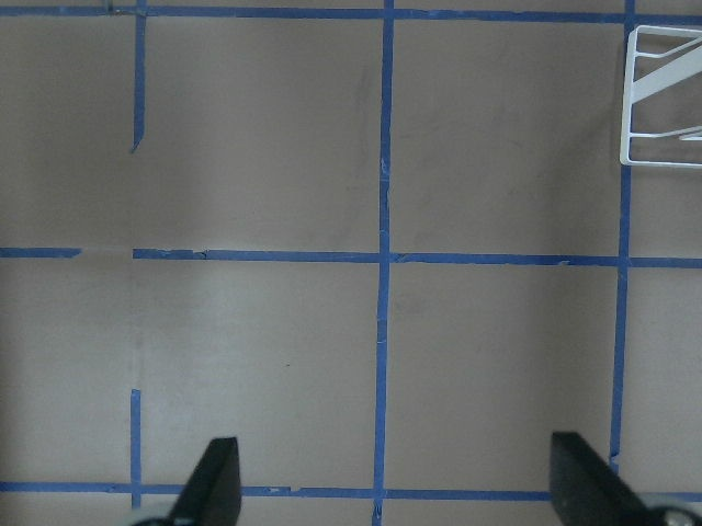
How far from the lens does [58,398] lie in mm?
514

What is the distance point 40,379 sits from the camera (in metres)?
0.51

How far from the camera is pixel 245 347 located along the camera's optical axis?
51.2 centimetres

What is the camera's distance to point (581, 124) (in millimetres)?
501

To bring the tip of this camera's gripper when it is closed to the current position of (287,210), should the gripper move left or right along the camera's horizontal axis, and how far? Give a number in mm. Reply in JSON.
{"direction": "left", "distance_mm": 77}

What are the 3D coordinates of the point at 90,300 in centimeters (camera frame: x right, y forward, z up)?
(-26.3, 51.0, -3.8)

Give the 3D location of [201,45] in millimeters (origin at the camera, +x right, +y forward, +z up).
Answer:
(-149, 499, 213)

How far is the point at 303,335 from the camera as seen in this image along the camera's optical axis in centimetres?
51.1

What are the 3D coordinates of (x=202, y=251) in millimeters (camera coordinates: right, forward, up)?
(-150, 508, 11)

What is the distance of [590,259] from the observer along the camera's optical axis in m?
0.51

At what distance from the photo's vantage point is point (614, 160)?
50.2 cm

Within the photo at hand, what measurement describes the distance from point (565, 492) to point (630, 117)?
460mm

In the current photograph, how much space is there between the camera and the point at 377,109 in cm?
50.1

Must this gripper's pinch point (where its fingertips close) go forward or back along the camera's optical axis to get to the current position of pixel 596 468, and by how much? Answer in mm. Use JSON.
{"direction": "back", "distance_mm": 39}

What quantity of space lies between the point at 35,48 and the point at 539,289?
55.2cm

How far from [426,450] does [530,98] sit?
366 mm

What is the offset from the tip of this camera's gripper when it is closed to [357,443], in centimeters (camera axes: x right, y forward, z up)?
(-0.8, 35.5, -12.5)

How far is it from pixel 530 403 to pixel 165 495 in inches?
15.02

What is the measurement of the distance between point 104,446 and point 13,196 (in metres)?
0.27

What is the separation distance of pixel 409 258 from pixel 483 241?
7.5 centimetres

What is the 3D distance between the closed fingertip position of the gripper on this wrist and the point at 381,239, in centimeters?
35.6

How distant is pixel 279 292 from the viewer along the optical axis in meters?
0.51
